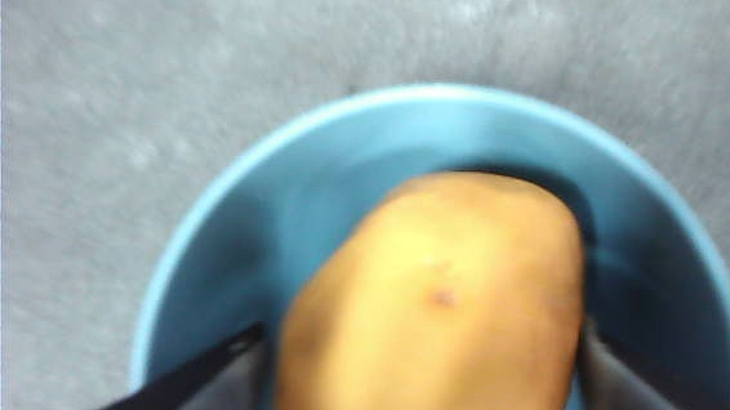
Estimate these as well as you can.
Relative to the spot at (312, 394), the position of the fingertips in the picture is higher.
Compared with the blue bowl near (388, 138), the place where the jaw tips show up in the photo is lower.
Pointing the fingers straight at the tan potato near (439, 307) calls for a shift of 0.3 centimetres right and 2.2 centimetres up.
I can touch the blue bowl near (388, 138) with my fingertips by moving 0.8 centimetres left, 4.2 centimetres up and 2.0 centimetres forward.
